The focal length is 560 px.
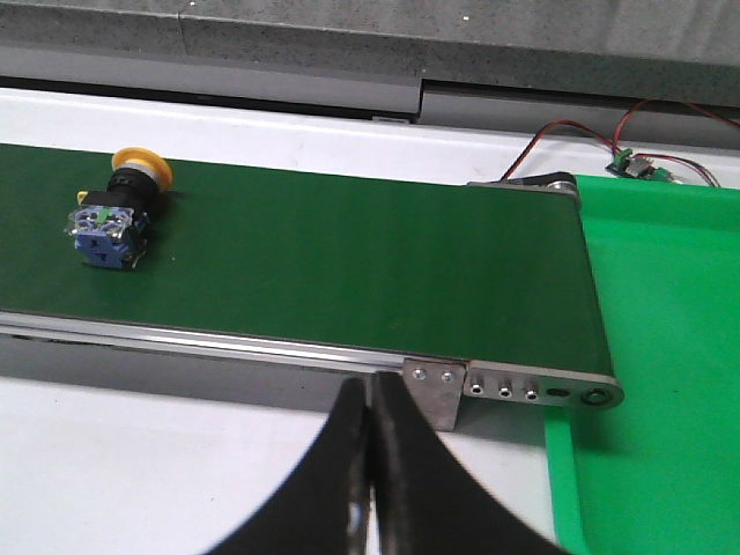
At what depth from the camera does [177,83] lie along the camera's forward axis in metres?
0.537

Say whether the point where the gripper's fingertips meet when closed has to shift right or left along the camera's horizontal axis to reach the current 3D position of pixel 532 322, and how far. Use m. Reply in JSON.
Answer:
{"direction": "right", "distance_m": 0.085}

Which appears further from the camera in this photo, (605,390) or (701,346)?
(701,346)

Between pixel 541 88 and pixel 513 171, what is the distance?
72mm

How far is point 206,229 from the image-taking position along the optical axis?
0.348m

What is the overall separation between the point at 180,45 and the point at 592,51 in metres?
0.341

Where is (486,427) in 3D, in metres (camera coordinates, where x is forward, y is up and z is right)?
(0.338, -0.096, 0.066)

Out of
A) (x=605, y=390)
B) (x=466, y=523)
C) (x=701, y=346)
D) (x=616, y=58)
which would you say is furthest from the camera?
(x=616, y=58)

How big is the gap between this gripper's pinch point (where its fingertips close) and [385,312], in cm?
19.2

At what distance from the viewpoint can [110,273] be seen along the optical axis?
1.054 feet

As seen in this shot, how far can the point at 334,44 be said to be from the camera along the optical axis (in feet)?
1.546

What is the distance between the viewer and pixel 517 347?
296mm

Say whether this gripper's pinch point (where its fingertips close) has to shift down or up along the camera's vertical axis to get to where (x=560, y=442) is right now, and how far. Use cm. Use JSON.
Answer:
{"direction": "down", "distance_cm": 6.2}

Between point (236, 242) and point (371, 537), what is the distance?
0.888ft

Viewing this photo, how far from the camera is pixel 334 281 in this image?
0.323 meters

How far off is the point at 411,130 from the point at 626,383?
0.288 metres

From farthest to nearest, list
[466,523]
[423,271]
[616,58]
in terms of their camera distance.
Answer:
1. [616,58]
2. [423,271]
3. [466,523]

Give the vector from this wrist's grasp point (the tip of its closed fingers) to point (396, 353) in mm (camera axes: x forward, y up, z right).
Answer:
(177, -14, 10)

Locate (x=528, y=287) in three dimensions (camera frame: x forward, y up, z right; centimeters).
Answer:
(32.3, -1.2, 8.8)

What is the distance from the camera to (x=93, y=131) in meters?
0.516

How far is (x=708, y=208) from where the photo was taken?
16.89 inches

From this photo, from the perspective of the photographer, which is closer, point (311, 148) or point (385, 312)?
point (385, 312)

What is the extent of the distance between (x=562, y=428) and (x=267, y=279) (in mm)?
182

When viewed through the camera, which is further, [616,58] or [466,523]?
[616,58]

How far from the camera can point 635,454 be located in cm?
32.2

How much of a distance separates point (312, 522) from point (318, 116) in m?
0.504

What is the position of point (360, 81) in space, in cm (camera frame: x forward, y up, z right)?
(51.0, 16.5, -1.3)
